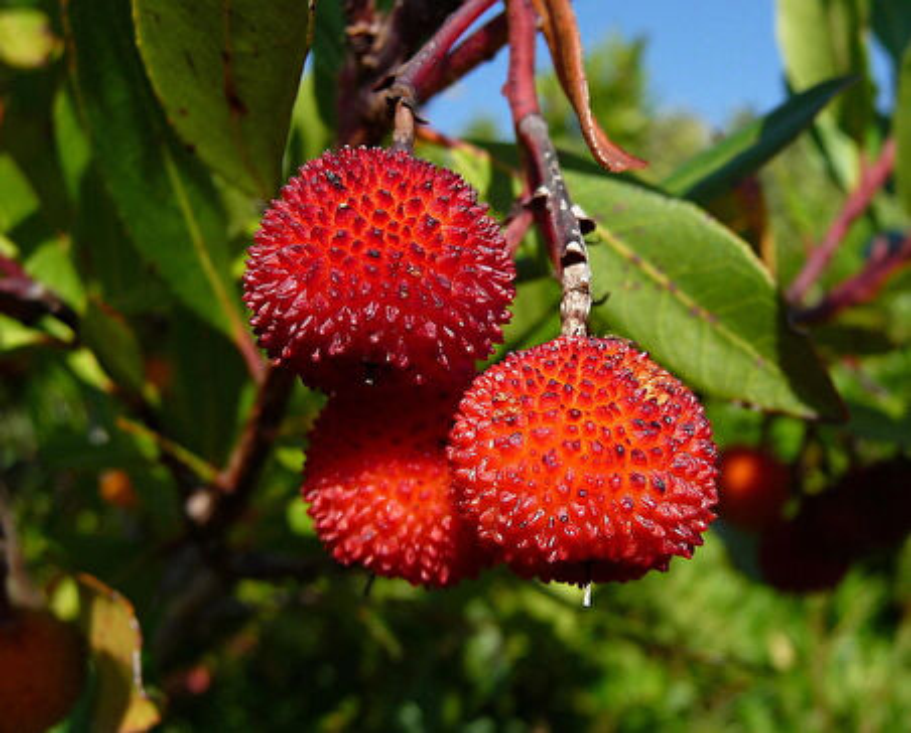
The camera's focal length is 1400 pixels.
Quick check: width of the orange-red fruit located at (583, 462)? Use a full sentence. To fit around the orange-red fruit located at (583, 462), the fingers should spread 2.0cm.
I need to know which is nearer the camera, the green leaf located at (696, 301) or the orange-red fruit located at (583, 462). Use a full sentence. Of the green leaf located at (696, 301) and the orange-red fruit located at (583, 462), the camera is closer to the orange-red fruit.
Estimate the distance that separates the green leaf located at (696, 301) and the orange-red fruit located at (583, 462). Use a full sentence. From the green leaf located at (696, 301) to the orange-red fruit located at (583, 462) it is 3.6cm.
